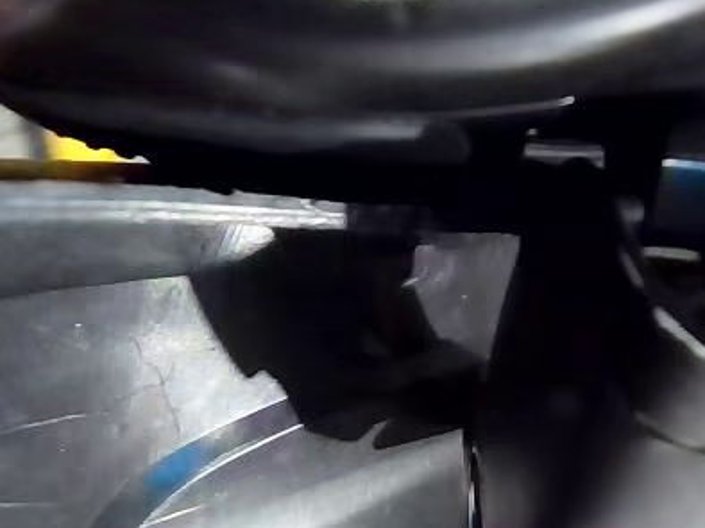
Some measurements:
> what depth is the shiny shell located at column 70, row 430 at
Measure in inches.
Roughly 3.1 inches from the viewpoint.
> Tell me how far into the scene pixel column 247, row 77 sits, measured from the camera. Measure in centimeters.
Maybe 5.3 centimeters.
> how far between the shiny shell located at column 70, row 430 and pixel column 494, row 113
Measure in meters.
It comes to 0.071 meters.
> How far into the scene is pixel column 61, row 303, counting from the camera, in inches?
The depth is 2.9 inches.
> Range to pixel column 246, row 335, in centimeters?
Roughly 8.7 centimeters.
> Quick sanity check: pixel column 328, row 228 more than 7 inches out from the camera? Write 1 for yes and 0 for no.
0
